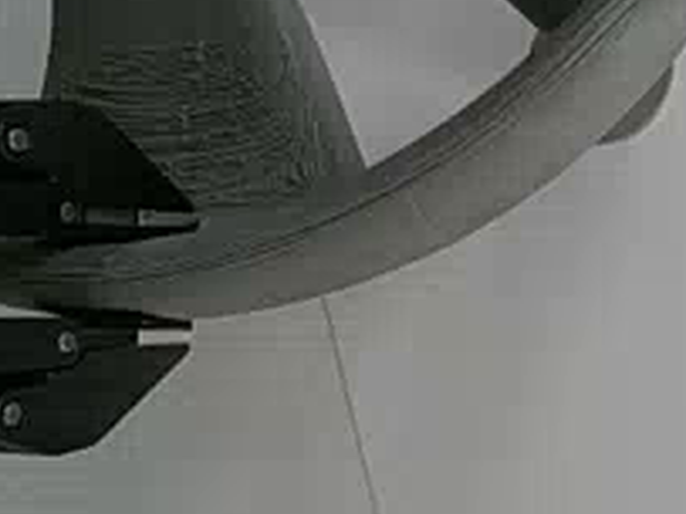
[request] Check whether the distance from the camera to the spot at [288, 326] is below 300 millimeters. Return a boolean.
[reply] false
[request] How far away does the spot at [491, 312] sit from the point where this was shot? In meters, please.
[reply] Looks like 0.436 meters.
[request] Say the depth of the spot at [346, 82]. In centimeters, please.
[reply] Estimated at 46.3 centimeters.
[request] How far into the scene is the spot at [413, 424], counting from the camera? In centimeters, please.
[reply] 46.0 centimeters from the camera.
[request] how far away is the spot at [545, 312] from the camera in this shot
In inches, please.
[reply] I'd say 16.7 inches.
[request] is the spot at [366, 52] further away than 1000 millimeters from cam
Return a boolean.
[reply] false
